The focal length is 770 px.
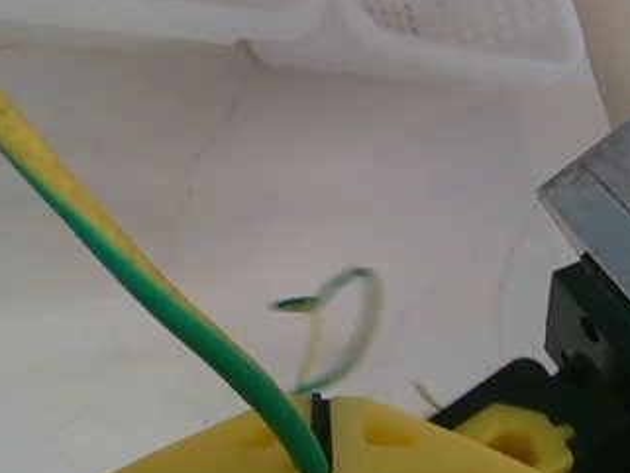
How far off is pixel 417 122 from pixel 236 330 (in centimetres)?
23.0

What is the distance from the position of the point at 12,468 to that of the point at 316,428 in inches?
10.10

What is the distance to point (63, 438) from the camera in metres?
0.32

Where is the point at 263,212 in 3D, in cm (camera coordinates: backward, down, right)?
(-42.4, -1.3, -2.8)

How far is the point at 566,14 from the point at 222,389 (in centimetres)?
34.7

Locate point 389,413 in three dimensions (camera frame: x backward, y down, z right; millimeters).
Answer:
(-87, 19, 8)

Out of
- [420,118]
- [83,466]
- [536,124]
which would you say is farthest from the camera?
[536,124]

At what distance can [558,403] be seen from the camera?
175 millimetres

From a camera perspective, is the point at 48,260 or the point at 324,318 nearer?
the point at 48,260

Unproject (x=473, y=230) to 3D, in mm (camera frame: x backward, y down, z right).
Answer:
(-564, -5, 115)

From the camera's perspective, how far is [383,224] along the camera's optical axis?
0.49m

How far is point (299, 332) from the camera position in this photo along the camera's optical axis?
421 millimetres

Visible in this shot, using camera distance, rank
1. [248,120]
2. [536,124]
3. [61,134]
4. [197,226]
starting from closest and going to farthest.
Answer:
[61,134], [197,226], [248,120], [536,124]

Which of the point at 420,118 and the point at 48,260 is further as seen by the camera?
the point at 420,118

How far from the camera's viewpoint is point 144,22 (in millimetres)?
262

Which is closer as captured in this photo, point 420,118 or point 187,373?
point 187,373

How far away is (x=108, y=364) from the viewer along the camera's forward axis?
0.34 meters

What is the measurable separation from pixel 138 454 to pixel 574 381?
0.22 meters

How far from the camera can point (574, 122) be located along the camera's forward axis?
2.408ft

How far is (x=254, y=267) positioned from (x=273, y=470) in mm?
335

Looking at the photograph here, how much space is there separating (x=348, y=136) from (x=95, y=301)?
21.1cm

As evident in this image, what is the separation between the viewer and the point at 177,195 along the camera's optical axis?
0.39 meters

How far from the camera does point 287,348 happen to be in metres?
0.41
